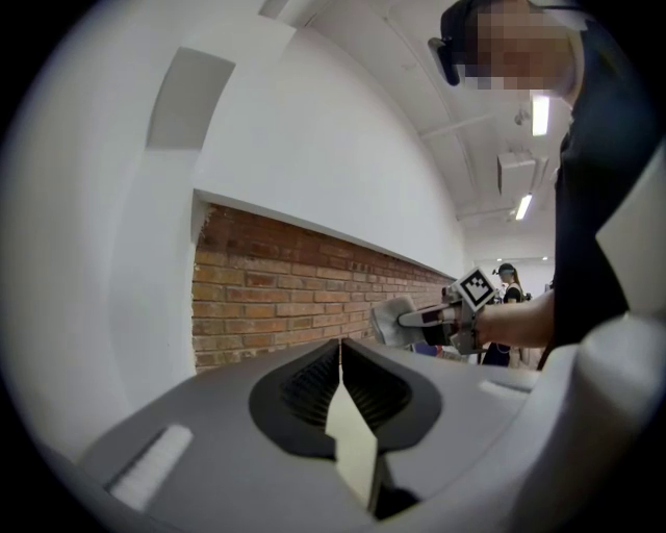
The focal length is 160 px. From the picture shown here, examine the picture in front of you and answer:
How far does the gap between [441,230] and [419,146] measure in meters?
1.071

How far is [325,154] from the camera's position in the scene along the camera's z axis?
55.6 cm

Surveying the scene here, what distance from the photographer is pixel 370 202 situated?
742 mm

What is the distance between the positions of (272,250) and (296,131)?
1.521ft

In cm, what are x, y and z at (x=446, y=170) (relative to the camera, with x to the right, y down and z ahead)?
(185.4, -160.9, 201.1)

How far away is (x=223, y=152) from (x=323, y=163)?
35.9cm

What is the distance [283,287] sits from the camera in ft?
2.003

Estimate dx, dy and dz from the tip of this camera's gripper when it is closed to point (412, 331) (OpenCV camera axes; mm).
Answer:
(152, 78, 179)

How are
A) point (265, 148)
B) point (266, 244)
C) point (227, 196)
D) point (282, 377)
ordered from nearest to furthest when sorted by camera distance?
point (282, 377)
point (227, 196)
point (265, 148)
point (266, 244)

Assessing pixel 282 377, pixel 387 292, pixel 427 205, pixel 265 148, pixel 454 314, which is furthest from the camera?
pixel 427 205

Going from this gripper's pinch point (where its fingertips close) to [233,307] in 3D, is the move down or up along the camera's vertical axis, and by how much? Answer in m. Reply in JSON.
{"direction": "down", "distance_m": 0.087}

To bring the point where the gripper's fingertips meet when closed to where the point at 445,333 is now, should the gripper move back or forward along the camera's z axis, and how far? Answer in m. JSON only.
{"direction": "forward", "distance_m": 0.154}

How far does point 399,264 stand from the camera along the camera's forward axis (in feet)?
4.013

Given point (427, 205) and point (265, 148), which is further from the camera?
point (427, 205)

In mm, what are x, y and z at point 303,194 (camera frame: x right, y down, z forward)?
(-106, -250, 499)

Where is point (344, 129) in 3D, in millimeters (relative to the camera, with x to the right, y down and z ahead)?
(52, -688, 631)

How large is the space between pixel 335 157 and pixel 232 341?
32.79 inches

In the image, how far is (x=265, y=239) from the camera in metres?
0.565

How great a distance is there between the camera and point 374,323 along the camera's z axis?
30.5 cm

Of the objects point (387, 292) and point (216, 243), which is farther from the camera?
point (387, 292)

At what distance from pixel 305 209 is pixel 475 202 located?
397.1 centimetres

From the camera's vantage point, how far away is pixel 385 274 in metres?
1.083

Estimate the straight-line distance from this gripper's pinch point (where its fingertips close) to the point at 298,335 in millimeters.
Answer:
611

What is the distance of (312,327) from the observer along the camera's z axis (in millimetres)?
694

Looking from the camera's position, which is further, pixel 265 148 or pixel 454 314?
pixel 265 148

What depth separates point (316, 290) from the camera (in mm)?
713

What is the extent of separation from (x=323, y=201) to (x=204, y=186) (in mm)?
383
